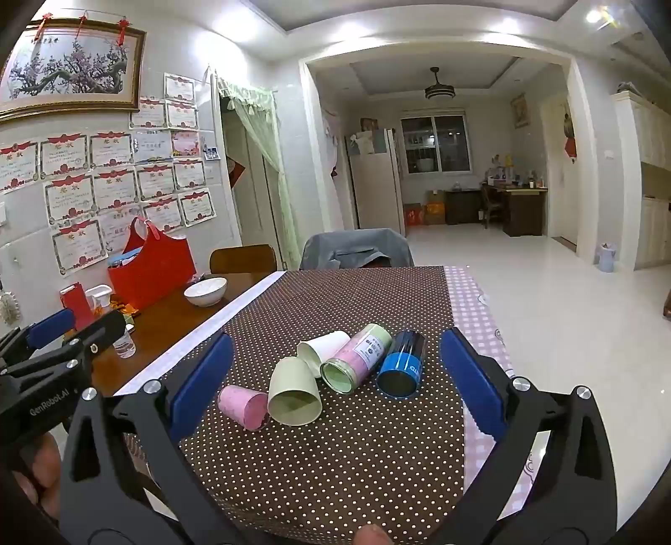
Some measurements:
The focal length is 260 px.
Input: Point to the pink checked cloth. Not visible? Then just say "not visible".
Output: (470, 315)
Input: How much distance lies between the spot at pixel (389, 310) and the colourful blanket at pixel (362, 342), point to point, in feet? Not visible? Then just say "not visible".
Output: not visible
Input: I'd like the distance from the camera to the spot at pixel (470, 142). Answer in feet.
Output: 14.8 feet
